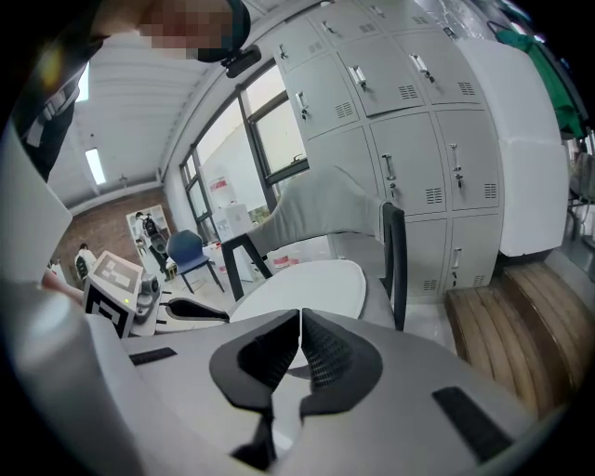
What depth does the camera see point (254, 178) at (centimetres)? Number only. 188.3
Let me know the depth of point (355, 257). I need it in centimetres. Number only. 73.3
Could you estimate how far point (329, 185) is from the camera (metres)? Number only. 0.515
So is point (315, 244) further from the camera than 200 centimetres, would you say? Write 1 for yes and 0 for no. 0
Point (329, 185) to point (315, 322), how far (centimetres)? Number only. 51.4
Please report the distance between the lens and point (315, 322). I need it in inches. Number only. 3.4
